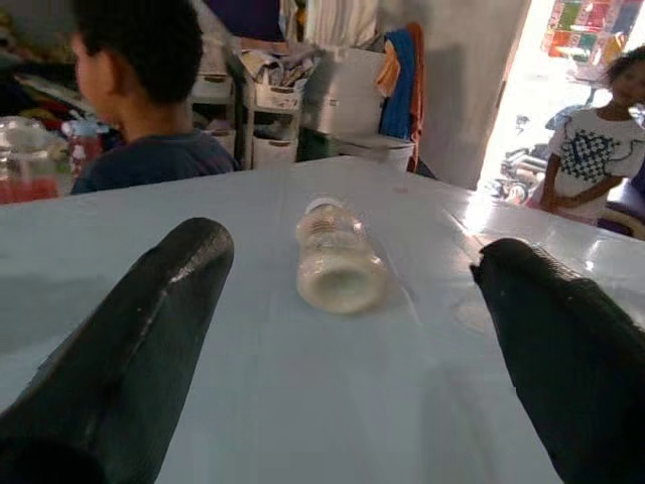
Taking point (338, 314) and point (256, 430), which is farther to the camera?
point (338, 314)

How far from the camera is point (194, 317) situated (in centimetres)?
8.0

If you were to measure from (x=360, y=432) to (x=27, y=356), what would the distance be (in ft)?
0.529

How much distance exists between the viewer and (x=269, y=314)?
0.825 ft

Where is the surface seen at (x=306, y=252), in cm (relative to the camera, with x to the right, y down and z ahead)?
(-1.2, 1.0, 29.6)

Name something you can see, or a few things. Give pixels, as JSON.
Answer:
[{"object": "clear plastic bottle", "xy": [340, 257]}]

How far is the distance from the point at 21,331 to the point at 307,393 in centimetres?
15.2

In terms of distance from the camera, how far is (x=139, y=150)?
630mm

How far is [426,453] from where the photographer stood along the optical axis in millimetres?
172

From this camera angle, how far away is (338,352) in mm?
226

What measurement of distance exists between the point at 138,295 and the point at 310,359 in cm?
16.3

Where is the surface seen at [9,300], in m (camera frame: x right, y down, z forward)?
(-0.180, 0.035, 0.232)

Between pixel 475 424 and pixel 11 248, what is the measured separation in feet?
1.044

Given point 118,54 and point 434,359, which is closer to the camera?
point 434,359

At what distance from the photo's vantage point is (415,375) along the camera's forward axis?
217mm

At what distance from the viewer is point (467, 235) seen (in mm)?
443

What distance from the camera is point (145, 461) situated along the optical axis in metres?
0.064

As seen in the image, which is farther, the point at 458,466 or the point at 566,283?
the point at 458,466
